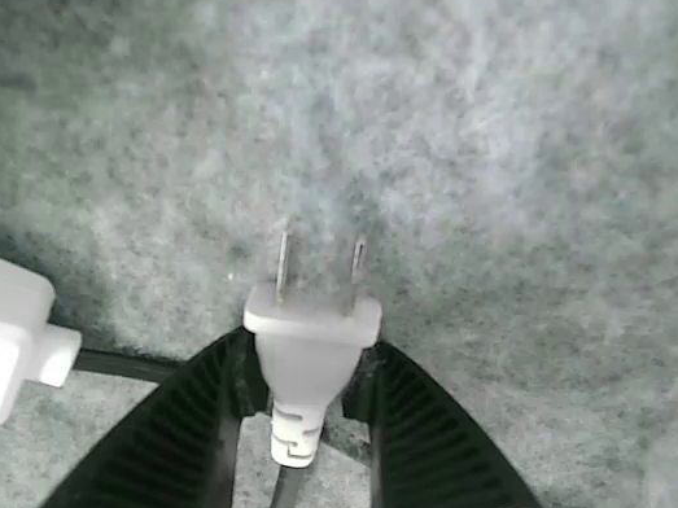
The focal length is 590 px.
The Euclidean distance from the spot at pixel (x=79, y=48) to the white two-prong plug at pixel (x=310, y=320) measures 6.3 centimeters.
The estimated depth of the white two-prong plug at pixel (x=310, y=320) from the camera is 11.5 centimeters.
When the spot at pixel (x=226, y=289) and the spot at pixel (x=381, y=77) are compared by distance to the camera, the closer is the spot at pixel (x=381, y=77).
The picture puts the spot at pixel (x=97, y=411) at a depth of 13.5 centimeters.
